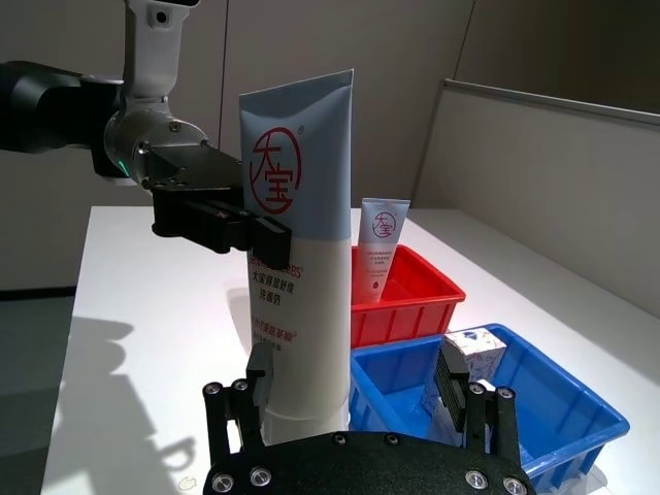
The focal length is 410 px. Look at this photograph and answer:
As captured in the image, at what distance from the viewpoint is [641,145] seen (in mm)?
766

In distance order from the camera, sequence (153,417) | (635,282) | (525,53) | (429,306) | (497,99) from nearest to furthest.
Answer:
(153,417)
(429,306)
(635,282)
(497,99)
(525,53)

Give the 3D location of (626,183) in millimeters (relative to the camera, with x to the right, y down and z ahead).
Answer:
(585, -134, 795)

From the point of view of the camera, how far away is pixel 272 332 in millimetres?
200

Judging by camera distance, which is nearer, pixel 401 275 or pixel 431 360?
pixel 431 360

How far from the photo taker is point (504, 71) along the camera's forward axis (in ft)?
5.027

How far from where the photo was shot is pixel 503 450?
130 millimetres

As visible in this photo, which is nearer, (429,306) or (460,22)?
(429,306)

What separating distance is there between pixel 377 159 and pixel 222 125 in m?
0.555

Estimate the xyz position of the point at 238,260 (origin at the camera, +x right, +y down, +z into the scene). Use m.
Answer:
(-0.156, 0.017, 0.680)

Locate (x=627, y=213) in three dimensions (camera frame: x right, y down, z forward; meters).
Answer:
(0.589, -0.073, 0.797)

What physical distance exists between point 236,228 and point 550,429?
0.457 metres

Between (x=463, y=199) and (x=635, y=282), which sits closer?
(x=635, y=282)

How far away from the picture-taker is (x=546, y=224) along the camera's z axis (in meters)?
0.957

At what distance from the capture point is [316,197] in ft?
0.586

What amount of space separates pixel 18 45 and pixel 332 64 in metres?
0.882

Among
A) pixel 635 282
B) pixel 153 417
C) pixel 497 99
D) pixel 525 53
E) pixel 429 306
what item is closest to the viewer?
pixel 153 417

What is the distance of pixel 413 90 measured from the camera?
140.8 cm

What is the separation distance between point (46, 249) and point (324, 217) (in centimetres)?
148.5

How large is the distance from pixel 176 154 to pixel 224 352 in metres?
0.308

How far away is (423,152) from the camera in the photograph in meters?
1.502

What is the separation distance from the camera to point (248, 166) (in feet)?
0.635

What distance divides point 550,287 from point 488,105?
54.3 centimetres
